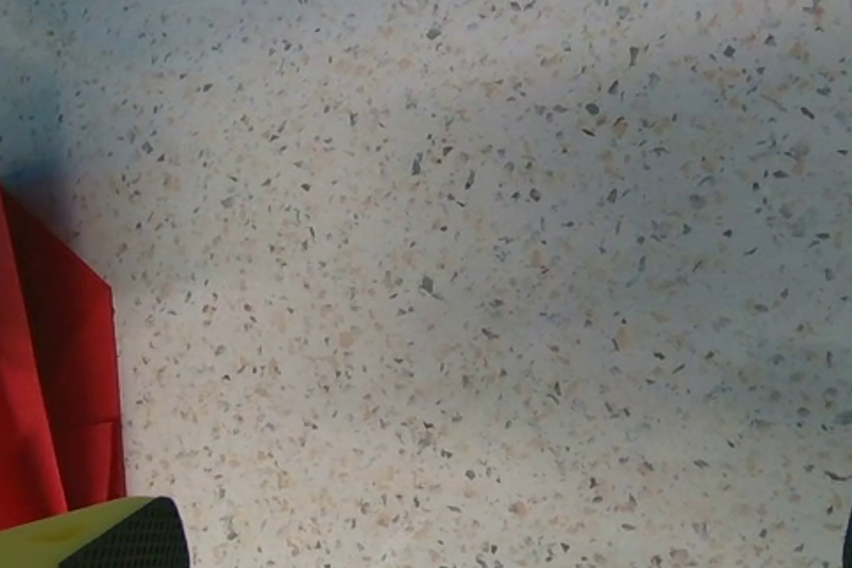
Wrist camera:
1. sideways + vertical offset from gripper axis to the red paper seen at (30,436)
To line the gripper up with the red paper seen at (30,436) in its own frame, it should move 5.7 inches to the left and 2.5 inches down.
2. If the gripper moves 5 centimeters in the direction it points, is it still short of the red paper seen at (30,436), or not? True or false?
True.
